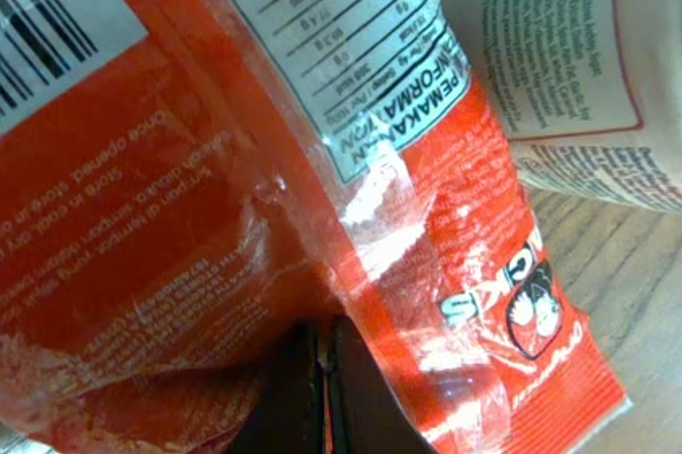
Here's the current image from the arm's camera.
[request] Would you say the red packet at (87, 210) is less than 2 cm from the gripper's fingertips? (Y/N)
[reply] N
